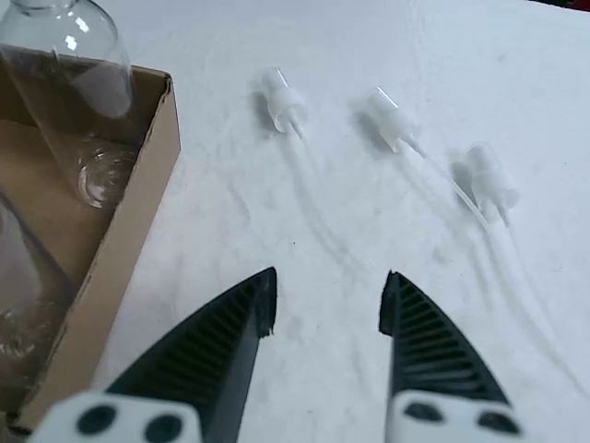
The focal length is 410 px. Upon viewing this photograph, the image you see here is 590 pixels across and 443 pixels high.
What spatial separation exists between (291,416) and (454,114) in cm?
22.5

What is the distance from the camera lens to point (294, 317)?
0.201 meters

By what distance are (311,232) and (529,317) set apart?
0.122 m

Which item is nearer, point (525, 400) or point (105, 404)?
point (105, 404)

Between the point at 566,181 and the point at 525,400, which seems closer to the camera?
the point at 525,400

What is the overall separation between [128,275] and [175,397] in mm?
130

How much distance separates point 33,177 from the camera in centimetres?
22.3

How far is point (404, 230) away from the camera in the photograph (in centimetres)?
23.6

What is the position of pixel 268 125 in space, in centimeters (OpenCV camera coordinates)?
(-2.2, -6.2, 26.5)

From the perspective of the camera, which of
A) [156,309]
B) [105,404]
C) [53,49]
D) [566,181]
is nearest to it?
[105,404]

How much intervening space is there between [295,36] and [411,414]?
299 mm

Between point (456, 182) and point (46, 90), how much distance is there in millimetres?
220

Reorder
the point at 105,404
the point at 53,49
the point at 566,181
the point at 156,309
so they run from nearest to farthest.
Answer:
the point at 105,404, the point at 53,49, the point at 156,309, the point at 566,181

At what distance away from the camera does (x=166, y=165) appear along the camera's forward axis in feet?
0.721

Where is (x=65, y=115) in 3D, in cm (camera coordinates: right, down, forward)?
(-9.1, -4.1, 16.0)

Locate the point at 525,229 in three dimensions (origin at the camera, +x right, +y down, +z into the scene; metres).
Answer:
(0.132, 0.004, 0.248)

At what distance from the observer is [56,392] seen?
0.467 feet

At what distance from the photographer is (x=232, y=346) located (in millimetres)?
96

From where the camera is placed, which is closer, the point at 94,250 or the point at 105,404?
the point at 105,404

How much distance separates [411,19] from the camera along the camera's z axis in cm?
34.7

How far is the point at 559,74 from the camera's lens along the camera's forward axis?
336 millimetres

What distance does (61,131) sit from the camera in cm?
16.8

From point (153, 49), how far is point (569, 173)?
0.962ft
